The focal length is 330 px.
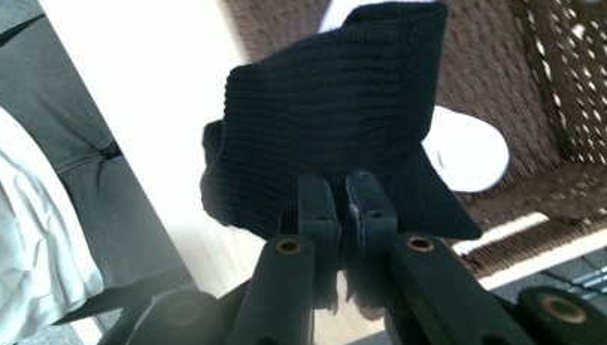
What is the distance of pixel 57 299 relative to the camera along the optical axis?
18.04 inches

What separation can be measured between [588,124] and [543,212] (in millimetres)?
105

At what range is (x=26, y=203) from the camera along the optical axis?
1.342 feet

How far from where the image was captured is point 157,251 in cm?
47.7

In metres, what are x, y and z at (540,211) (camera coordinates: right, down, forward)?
(0.203, 0.033, 0.273)

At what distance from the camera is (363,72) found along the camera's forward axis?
114 millimetres

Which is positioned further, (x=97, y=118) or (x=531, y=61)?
(x=97, y=118)

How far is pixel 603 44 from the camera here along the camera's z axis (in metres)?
0.264

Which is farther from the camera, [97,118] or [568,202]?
[97,118]

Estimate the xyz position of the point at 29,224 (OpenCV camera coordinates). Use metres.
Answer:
(-0.348, 0.066, 0.410)

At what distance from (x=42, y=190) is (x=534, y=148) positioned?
59.6 cm

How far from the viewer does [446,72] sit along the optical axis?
326 mm

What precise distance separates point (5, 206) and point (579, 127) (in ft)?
2.103

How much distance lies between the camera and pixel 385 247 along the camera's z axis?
7.7 cm

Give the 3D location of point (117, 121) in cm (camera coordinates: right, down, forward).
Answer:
(-20.6, -5.6, 35.9)

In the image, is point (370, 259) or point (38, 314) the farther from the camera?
point (38, 314)

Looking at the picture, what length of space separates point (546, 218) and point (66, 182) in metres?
0.563

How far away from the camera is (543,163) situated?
335 millimetres

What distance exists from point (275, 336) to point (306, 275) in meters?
0.016

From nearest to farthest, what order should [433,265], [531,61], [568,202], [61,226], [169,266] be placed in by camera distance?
1. [433,265]
2. [568,202]
3. [531,61]
4. [61,226]
5. [169,266]

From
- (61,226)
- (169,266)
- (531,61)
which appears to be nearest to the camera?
(531,61)

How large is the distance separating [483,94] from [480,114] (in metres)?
0.019

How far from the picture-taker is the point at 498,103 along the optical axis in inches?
12.89
